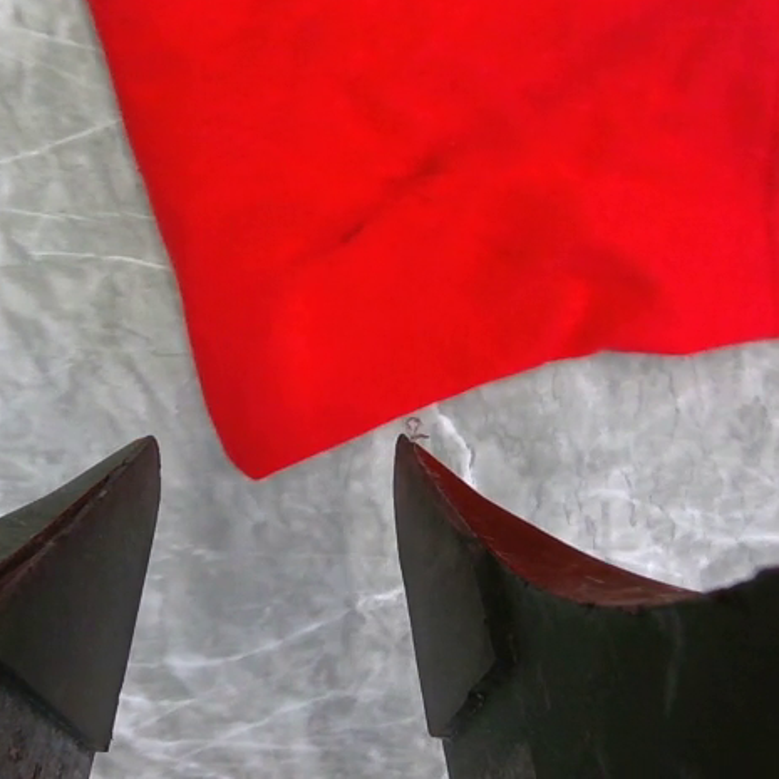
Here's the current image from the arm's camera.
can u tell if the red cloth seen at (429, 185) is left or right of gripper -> right
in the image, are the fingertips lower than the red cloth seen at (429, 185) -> yes
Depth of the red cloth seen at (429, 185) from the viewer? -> roughly 168 millimeters
